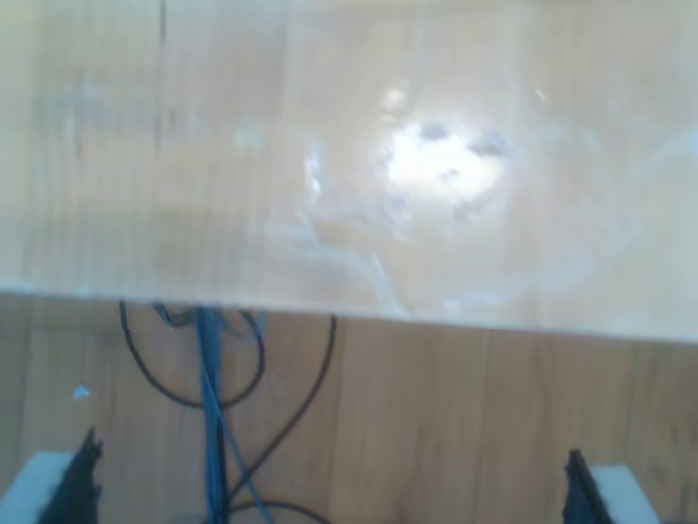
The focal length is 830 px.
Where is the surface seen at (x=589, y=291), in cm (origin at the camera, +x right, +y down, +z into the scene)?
(9.2, 1.1, 31.9)

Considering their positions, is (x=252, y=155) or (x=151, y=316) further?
(x=151, y=316)

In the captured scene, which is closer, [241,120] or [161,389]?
[241,120]

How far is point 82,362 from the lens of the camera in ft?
3.305

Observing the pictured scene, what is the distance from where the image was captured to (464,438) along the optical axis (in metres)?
0.999

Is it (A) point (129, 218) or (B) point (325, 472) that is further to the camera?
(B) point (325, 472)

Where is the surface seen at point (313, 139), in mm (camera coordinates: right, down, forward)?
(-13, -44, 298)

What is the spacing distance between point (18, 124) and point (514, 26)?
0.180 metres

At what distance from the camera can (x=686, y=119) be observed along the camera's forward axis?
0.316 metres

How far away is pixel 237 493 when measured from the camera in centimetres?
98.0

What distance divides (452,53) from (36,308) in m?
0.820

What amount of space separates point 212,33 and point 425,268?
11.4cm

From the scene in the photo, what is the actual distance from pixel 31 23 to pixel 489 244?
0.180 meters

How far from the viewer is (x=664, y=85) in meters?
0.314

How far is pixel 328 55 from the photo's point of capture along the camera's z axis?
0.971 ft

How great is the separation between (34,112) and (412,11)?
137 millimetres

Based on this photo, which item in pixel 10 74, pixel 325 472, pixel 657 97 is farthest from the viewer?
pixel 325 472

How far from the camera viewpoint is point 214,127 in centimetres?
29.4

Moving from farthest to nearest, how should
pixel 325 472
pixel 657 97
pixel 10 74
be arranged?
1. pixel 325 472
2. pixel 657 97
3. pixel 10 74

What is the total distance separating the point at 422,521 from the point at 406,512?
24 mm

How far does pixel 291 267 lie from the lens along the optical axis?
0.988 feet

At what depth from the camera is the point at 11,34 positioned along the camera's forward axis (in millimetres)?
284

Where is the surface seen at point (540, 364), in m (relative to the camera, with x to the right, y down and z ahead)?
(0.228, 0.121, 0.991)
